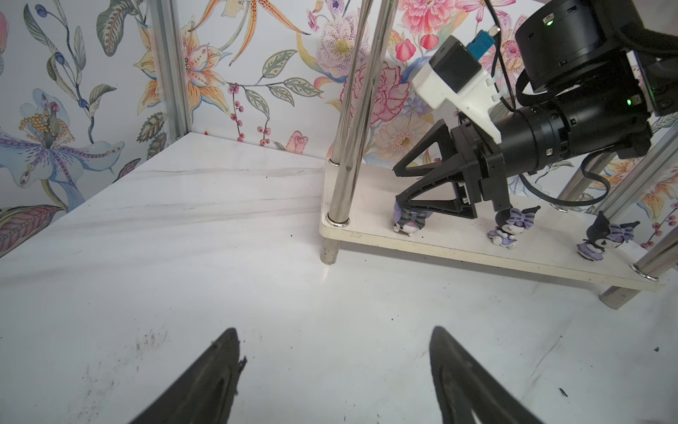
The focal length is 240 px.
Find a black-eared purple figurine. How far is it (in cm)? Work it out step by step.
Position in the image: (408, 219)
Edges: (393, 216), (424, 225)
Apparent size = sqrt((424 - 393)**2 + (225 - 216)**2) = 32 px
Real size ~ 3.9 cm
Depth = focal length * real size / apparent size = 240 * 3.9 / 32 = 29.2 cm
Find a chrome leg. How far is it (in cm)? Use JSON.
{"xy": [351, 151], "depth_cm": 24.2}
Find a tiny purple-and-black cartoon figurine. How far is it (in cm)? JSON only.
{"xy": [514, 219], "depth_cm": 30.0}
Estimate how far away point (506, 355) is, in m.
0.271
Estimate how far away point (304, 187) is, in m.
0.469
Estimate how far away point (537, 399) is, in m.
0.240
